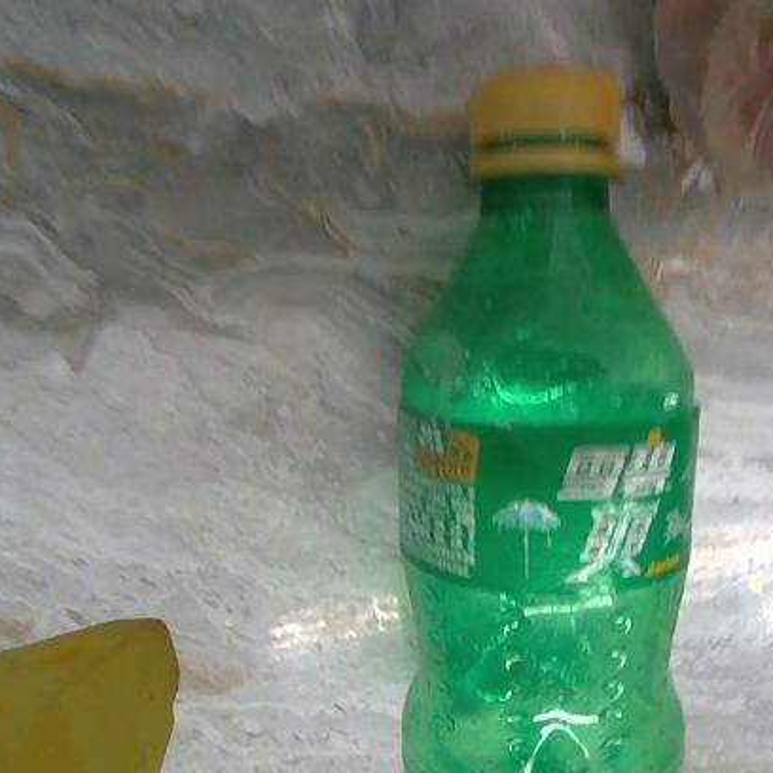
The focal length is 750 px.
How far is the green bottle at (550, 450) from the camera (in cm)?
14.2
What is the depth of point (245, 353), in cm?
17.7
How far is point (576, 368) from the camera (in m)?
0.131
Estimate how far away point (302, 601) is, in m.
0.189
